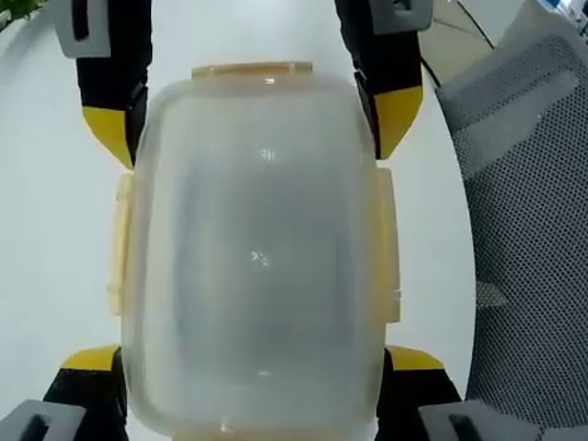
### does the point at (83, 211) sit further than 30 cm away from the lens
(a) Yes
(b) No
b

### does the point at (152, 77) sit further than 10 cm away from the lens
(a) No
(b) Yes
b

### does the point at (423, 114) sit further than 50 cm away from the lens
(a) No
(b) Yes
a

### does the point at (433, 276) sit further than 30 cm away from the lens
(a) No
(b) Yes
a

### does the point at (431, 188) sit further than 10 cm away from the lens
(a) Yes
(b) No
a

### does the point at (311, 165) sit further than 7 cm away from the lens
(a) Yes
(b) No
a

